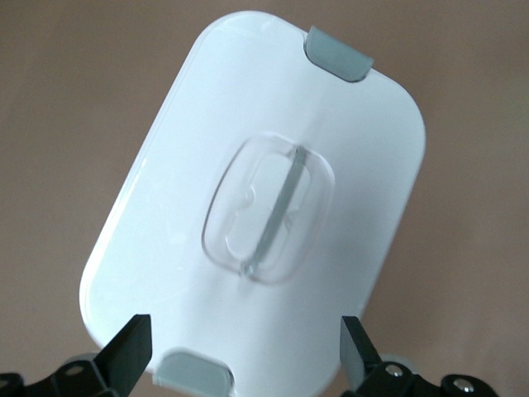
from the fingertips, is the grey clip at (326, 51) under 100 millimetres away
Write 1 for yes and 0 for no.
0
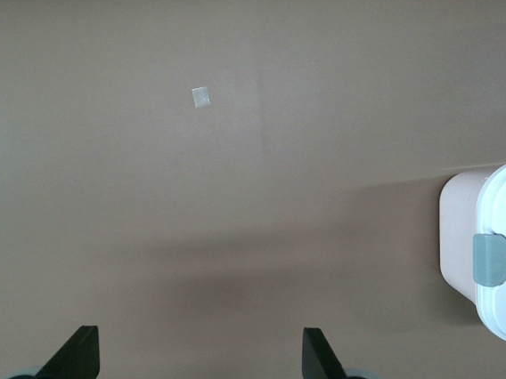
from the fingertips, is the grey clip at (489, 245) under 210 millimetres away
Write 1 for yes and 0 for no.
0
